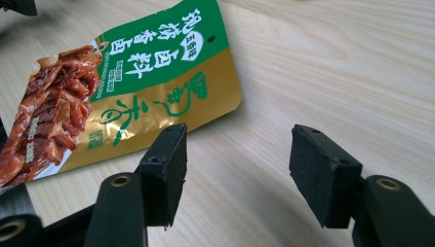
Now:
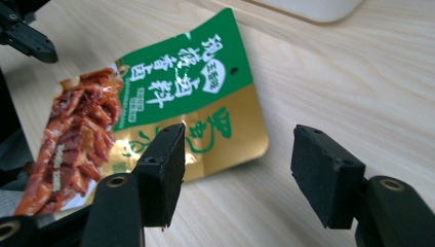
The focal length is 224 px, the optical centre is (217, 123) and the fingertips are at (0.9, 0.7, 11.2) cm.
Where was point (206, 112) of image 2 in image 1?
[184, 79]
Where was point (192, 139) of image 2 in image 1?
[169, 104]
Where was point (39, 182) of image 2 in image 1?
[12, 155]
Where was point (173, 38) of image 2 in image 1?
[154, 14]
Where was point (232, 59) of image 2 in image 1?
[210, 29]
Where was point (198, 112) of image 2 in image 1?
[176, 80]
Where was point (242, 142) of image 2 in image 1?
[216, 101]
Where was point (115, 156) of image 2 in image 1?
[91, 125]
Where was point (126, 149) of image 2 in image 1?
[103, 117]
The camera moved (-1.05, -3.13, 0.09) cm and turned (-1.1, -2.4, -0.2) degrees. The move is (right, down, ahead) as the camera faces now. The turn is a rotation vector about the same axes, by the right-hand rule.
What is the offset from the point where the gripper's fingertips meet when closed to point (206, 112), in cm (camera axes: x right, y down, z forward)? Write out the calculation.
In image 1: (184, 79)
Lens distortion: small
Corrected for the turn = (184, 79) rotated by (1.1, 2.4, 0.2) degrees = (194, 75)
Disparity in y = 75 − 112 = -37 px
Pixels from centre = 75 − 123 = -48 px
Depth = (focal length × move down − pixels from centre × move ahead) / disparity = (224 × (-3.13) − (-48) × 0.09) / (-37) = (-701.12 − (-4.32)) / (-37) = -696.8 / (-37) = 18.8 cm
Right of the camera = (x − centre x) × depth / focal length = (206 − 217) × 18.8 / 224 = -0.9 cm
Down from the camera = (y − centre y) × depth / focal length = (112 − 123) × 18.8 / 224 = -0.9 cm
From the fingertips = (right, down, depth) − fingertips = (-0.9, -0.9, 18.8) − (0.9, 0.7, 11.2) = (-1.8, -1.6, 7.6) cm
Between the fingers? no
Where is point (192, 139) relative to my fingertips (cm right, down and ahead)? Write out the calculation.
In image 1: (169, 104)
Lens distortion: small
Corrected for the turn = (169, 104) rotated by (1.1, 2.4, 0.2) degrees = (179, 100)
Disparity in y = 100 − 139 = -39 px
Pixels from centre = 100 − 123 = -23 px
Depth = (focal length × move down − pixels from centre × move ahead) / disparity = (224 × (-3.13) − (-23) × 0.09) / (-39) = (-701.12 − (-2.07)) / (-39) = -699.05 / (-39) = 17.9 cm
Right of the camera = (x − centre x) × depth / focal length = (192 − 217) × 17.9 / 224 = -2.0 cm
Down from the camera = (y − centre y) × depth / focal length = (139 − 123) × 17.9 / 224 = 1.3 cm
From the fingertips = (right, down, depth) − fingertips = (-2.0, 1.3, 17.9) − (0.9, 0.7, 11.2) = (-2.9, 0.6, 6.7) cm
Between the fingers? no
